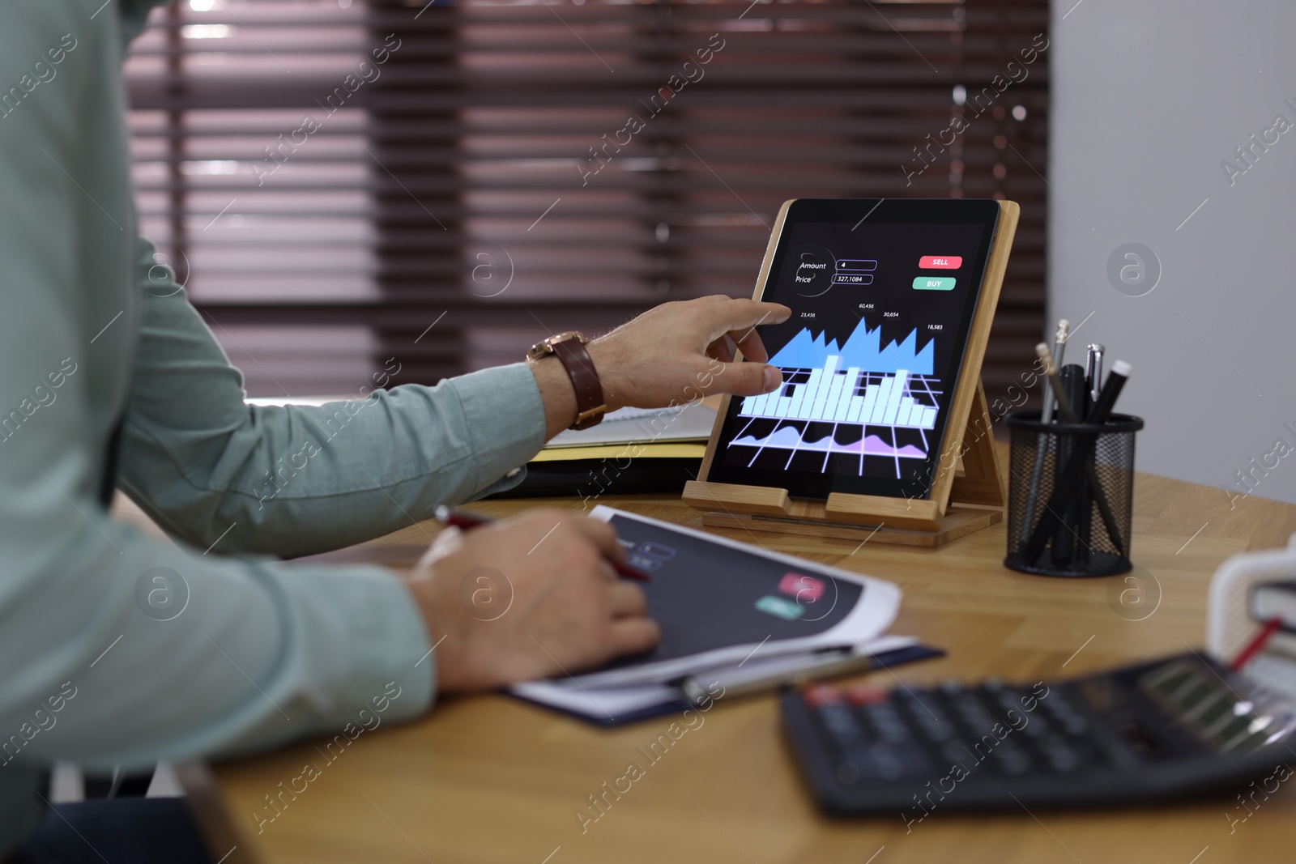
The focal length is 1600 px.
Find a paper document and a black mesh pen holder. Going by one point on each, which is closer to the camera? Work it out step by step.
Paper document: pixel (722, 615), depth ≈ 85.1 cm
Black mesh pen holder: pixel (1071, 495), depth ≈ 94.8 cm
Depths: 85.1 < 94.8
Closer to the camera: paper document
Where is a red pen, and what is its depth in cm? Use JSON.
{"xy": [481, 520], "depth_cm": 89.2}
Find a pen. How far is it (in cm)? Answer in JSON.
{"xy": [1042, 438], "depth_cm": 95.9}
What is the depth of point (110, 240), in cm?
78.3
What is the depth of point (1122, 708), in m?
0.703
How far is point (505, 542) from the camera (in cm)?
79.8
